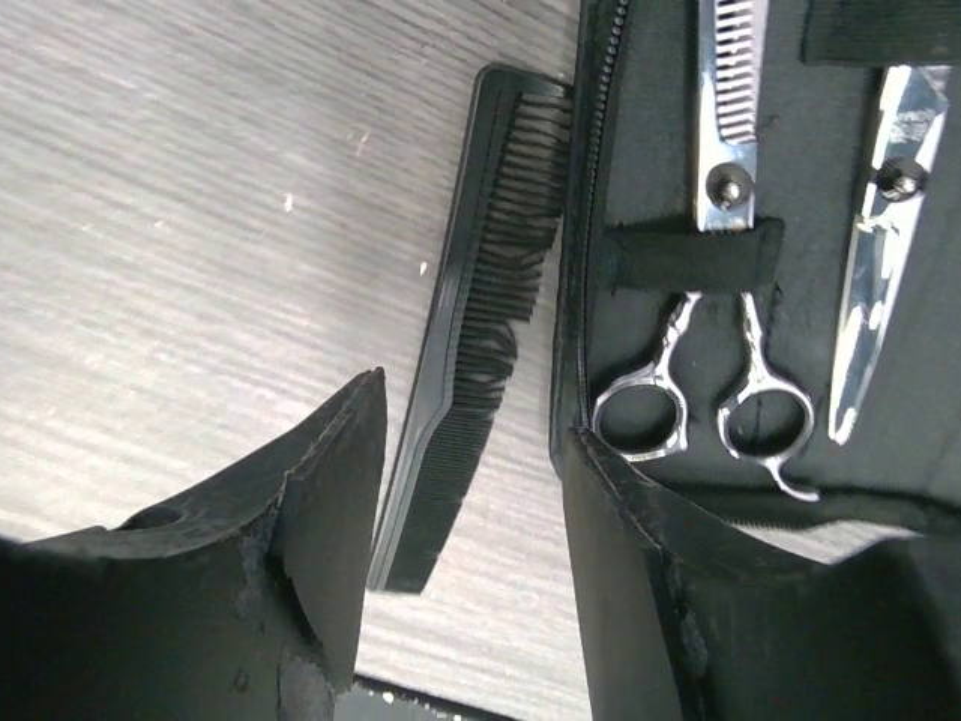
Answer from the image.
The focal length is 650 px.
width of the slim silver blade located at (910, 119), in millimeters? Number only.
13
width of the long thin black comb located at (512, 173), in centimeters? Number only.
2.3
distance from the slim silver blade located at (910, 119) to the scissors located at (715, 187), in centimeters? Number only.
3.9
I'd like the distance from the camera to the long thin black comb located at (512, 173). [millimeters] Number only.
145
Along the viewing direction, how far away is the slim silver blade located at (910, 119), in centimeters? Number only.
12.7
